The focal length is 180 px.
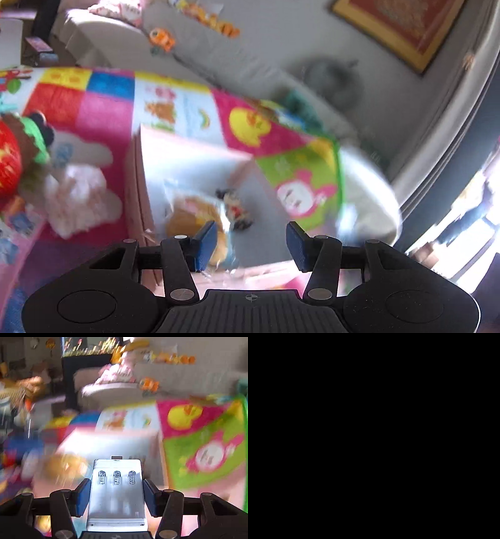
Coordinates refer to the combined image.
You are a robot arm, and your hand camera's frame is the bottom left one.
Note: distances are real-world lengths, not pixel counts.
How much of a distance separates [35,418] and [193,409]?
1.00 metres

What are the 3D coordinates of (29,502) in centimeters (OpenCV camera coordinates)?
(-4.6, 3.1, 7.3)

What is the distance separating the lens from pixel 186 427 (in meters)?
0.47

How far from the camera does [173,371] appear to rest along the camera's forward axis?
1380mm

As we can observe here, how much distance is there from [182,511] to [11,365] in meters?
5.66

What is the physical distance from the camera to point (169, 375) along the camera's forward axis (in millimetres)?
1430

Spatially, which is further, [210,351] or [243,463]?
[210,351]

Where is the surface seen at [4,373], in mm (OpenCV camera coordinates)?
(-1780, -979, 2072)

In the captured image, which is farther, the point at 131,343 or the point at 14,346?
the point at 14,346

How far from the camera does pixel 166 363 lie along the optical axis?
155.8 cm

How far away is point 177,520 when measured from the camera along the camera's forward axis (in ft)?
0.21

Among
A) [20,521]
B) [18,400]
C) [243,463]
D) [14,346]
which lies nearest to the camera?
[20,521]

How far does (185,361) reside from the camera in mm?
1348

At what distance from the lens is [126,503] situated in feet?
0.37

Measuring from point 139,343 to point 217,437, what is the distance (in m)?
1.89

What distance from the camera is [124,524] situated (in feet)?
0.33

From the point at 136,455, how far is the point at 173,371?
122.4 centimetres
